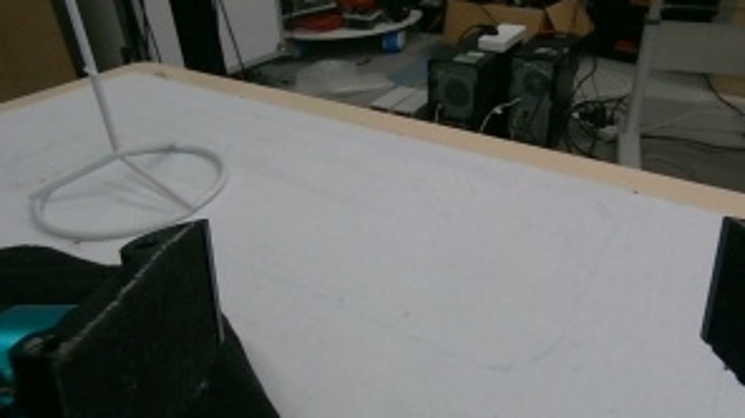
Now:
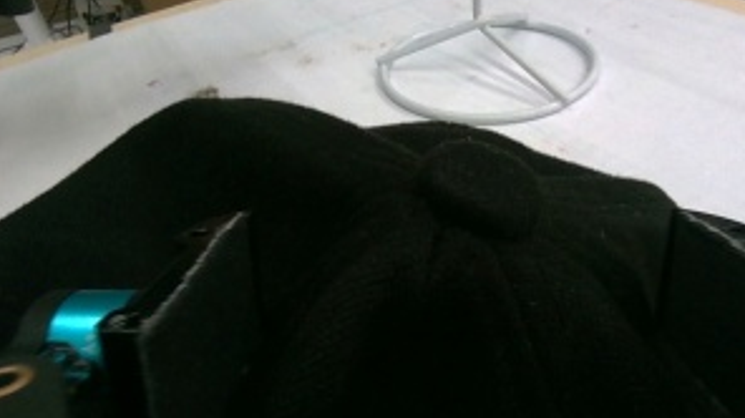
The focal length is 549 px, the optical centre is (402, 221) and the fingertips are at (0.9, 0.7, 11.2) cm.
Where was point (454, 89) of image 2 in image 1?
[103, 211]
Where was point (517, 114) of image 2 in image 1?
[152, 224]
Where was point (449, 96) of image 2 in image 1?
[98, 218]
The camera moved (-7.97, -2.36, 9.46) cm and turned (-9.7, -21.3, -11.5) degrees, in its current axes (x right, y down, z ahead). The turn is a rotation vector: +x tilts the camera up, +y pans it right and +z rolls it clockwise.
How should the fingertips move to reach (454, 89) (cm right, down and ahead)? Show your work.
In image 1: (103, 211)
Lens distortion: small
Corrected for the turn = (103, 211) rotated by (9.7, 21.3, 11.5) degrees = (343, 88)
Disparity in x = 343 - 454 = -111 px
Pixels from centre = 343 - 402 = -59 px
Depth = (focal length * move right - pixels from centre * move ahead) / disparity = (549 * (-7.97) - (-59) * 9.46) / (-111) = (-4375.53 - (-558.14)) / (-111) = -3817.39 / (-111) = 34.4 cm
Right of the camera = (x - centre x) * depth / focal length = (454 - 402) * 34.4 / 549 = 3.3 cm
Down from the camera = (y - centre y) * depth / focal length = (89 - 221) * 34.4 / 549 = -8.3 cm
From the fingertips = (right, down, depth) - fingertips = (3.3, -8.3, 34.4) - (0.9, 0.7, 11.2) = (2.4, -9.0, 23.2) cm
Would the fingertips close on that exact spot? no
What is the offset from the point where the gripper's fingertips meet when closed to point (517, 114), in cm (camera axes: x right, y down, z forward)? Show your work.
In image 1: (152, 224)
Lens distortion: small
Corrected for the turn = (152, 224) rotated by (9.7, 21.3, 11.5) degrees = (381, 107)
Disparity in x = 381 - 517 = -136 px
Pixels from centre = 381 - 402 = -21 px
Depth = (focal length * move right - pixels from centre * move ahead) / disparity = (549 * (-7.97) - (-21) * 9.46) / (-136) = (-4375.53 - (-198.66)) / (-136) = -4176.87 / (-136) = 30.7 cm
Right of the camera = (x - centre x) * depth / focal length = (517 - 402) * 30.7 / 549 = 6.4 cm
Down from the camera = (y - centre y) * depth / focal length = (114 - 221) * 30.7 / 549 = -6.0 cm
From the fingertips = (right, down, depth) - fingertips = (6.4, -6.0, 30.7) - (0.9, 0.7, 11.2) = (5.5, -6.7, 19.5) cm
Would the fingertips close on that exact spot? no
